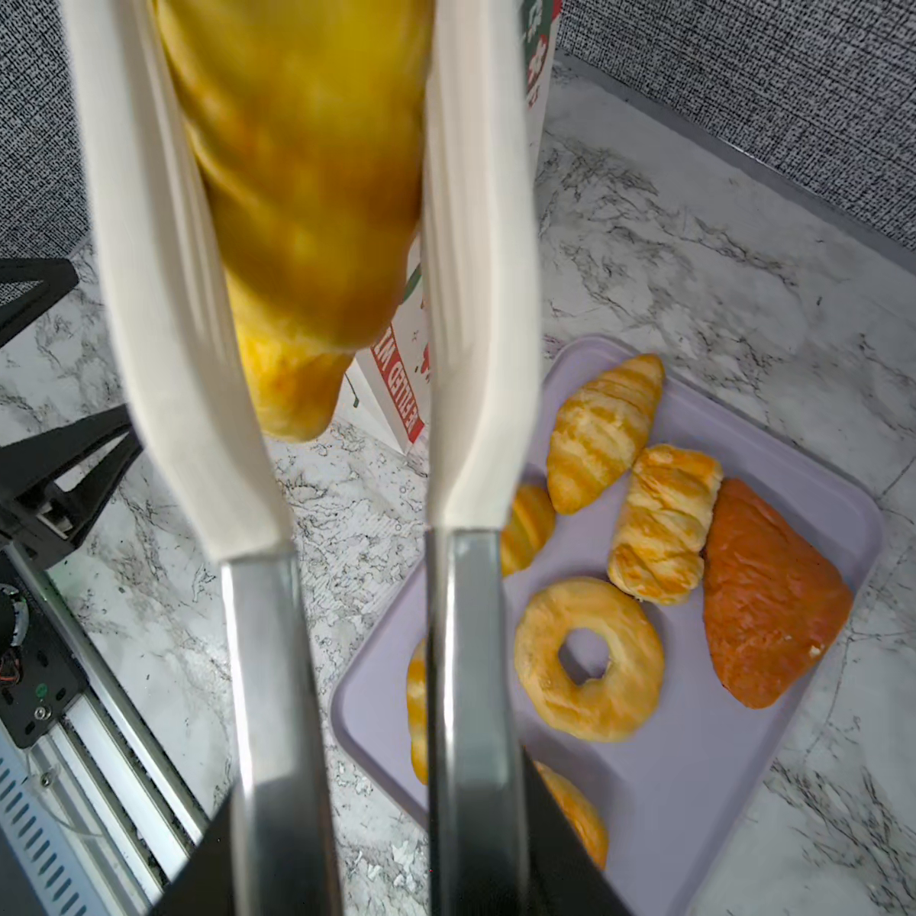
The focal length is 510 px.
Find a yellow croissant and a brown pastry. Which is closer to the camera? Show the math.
Yellow croissant: at (530, 523), depth ≈ 38.2 cm
Brown pastry: at (779, 599), depth ≈ 34.3 cm
Depths: 34.3 < 38.2
Closer to the camera: brown pastry
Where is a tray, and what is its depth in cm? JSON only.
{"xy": [668, 787], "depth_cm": 36.0}
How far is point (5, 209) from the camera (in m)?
0.561
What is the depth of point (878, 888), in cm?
33.3
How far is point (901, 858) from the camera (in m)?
0.335
